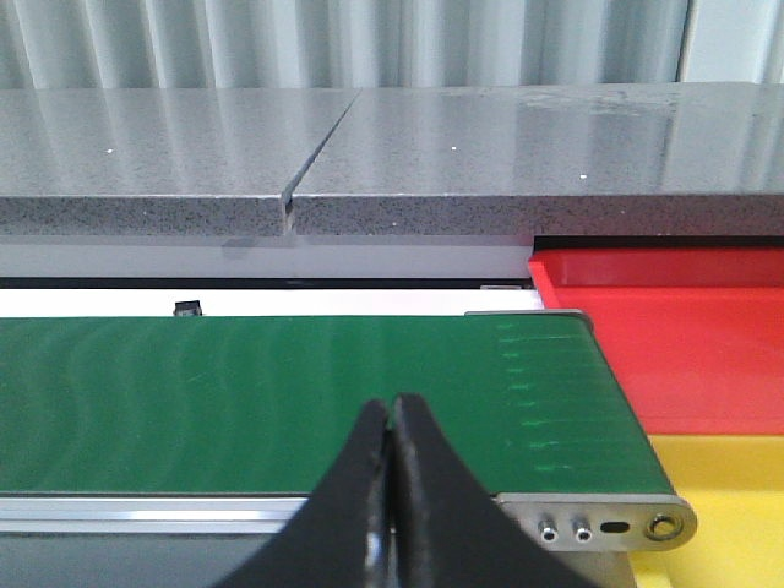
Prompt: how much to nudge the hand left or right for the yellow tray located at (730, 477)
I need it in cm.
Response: The left-right offset of the yellow tray with respect to the end effector is 18.1 centimeters right.

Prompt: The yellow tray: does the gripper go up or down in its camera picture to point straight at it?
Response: To face the yellow tray head-on, the arm should shift in its camera frame down.

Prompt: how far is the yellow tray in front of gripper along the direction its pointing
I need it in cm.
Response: The along-axis distance from the fingertips to the yellow tray works out to 17.5 centimeters.

